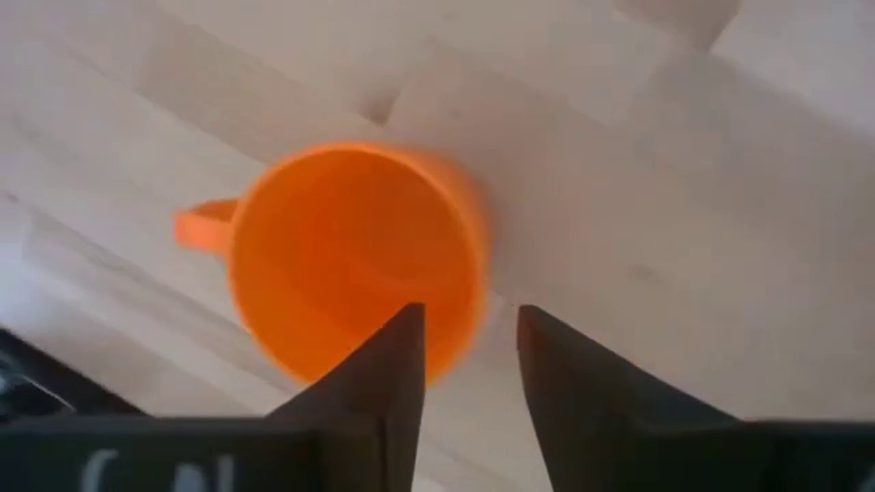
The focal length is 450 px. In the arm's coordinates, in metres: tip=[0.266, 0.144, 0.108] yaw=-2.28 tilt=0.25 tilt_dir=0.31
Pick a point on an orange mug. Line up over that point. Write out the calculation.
Orange mug: at (347, 239)
Going straight down, the gripper lands at: (509, 227)
Gap right in the picture ≈ -0.078 m
Gap up in the picture ≈ -0.006 m
Picture right, in the arm's axes = (cos(yaw), sin(yaw)) = (cos(-2.28), sin(-2.28)) = (-0.651, -0.759)
Picture up, in the arm's axes = (-sin(yaw), cos(yaw)) = (0.759, -0.651)
Move = gap right × picture right + gap up × picture up = -0.078 × (-0.651, -0.759) + (-0.006) × (0.759, -0.651) = (0.046, 0.063) m
Goal = tip + move = (0.266, 0.144) + (0.046, 0.063) = (0.312, 0.207) m
Length of the move = √(0.046² + 0.063²) = 0.078 m
Lined up before moving (within 0.02 m)? 0.078 ≥ 0.02, so no
